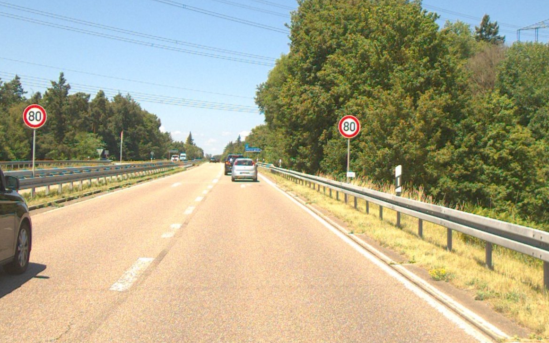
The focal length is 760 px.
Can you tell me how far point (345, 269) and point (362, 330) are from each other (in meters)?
3.88

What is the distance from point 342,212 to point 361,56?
23.6 metres

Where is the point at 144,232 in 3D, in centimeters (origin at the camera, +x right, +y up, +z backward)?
(-267, -120, -1565)

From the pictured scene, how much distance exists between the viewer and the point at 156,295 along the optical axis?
8607 millimetres

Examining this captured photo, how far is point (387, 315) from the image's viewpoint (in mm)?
7633

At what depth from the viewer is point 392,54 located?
43.2m

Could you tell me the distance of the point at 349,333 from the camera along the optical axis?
22.3 ft

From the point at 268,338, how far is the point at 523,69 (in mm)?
57914

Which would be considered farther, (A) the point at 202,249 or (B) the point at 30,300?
(A) the point at 202,249

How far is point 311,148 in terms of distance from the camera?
53263mm

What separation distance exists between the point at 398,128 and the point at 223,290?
27395 millimetres

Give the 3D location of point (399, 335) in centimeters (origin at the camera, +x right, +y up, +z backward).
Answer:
(111, -138, -683)

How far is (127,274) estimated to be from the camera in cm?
1008

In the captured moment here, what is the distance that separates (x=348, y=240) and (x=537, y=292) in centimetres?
626

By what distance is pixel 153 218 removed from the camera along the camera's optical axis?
19.1 m

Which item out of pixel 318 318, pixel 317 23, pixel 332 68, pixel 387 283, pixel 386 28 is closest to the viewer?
pixel 318 318

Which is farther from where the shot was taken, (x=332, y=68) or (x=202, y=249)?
(x=332, y=68)

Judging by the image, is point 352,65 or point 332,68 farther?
point 332,68

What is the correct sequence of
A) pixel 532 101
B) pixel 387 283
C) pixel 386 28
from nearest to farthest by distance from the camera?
pixel 387 283
pixel 386 28
pixel 532 101

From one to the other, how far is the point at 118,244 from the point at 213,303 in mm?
5850

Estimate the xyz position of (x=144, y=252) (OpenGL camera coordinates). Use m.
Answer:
(-2.12, -1.26, -12.39)

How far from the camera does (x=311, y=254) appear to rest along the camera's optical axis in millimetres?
12374

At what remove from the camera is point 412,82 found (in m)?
41.8
